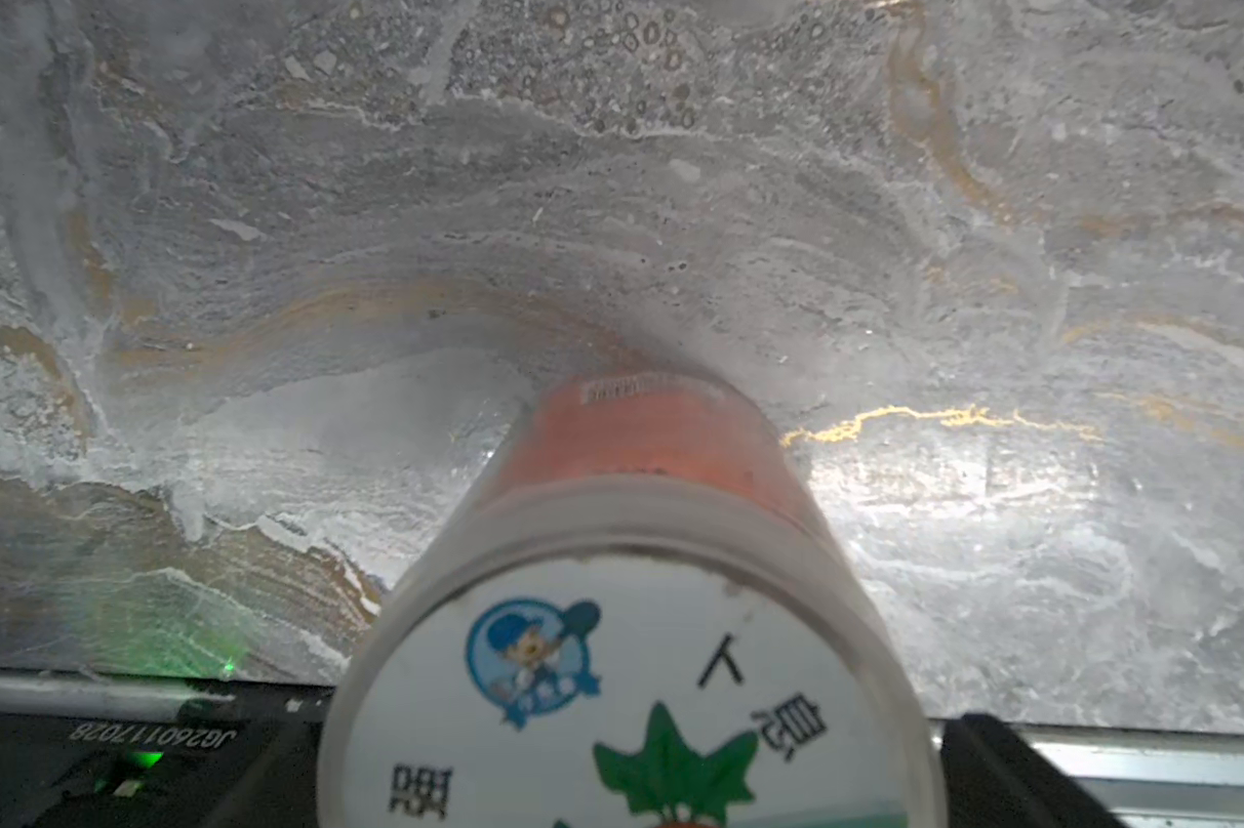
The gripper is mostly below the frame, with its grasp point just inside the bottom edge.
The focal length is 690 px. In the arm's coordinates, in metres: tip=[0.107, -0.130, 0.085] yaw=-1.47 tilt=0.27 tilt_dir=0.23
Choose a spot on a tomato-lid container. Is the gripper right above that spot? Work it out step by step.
Tomato-lid container: pixel (650, 642)
Going straight down, the gripper lands at: (626, 760)
Gap right in the picture ≈ 0.003 m
Gap up in the picture ≈ 0.023 m
Picture right, in the arm's axes = (cos(yaw), sin(yaw)) = (cos(-1.47), sin(-1.47)) = (0.101, -0.995)
Picture up, in the arm's axes = (-sin(yaw), cos(yaw)) = (0.995, 0.101)
Move = gap right × picture right + gap up × picture up = 0.003 × (0.101, -0.995) + 0.023 × (0.995, 0.101) = (0.023, -0.001) m
Goal = tip + move = (0.107, -0.130) + (0.023, -0.001) = (0.130, -0.131) m
Length of the move = √(0.023² + (-0.001)²) = 0.023 m
Lined up (within 0.02 m)? 0.023 ≥ 0.02, so no
